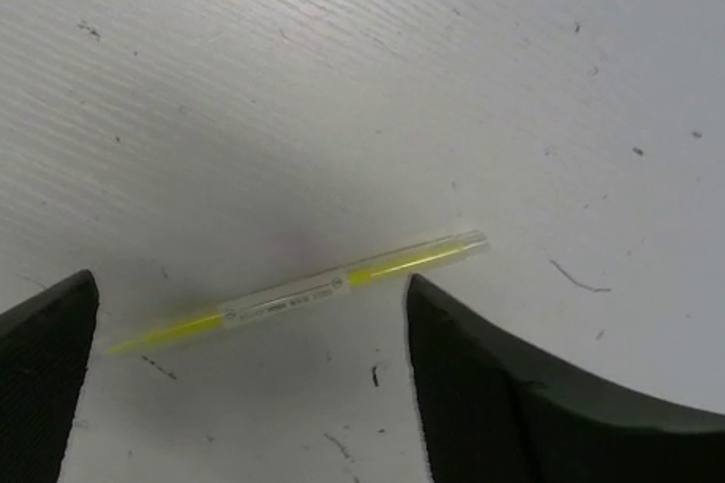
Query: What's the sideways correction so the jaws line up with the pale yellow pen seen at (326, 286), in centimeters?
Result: 2.5 cm right.
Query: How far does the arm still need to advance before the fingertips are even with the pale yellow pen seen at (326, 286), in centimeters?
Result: About 4.6 cm.
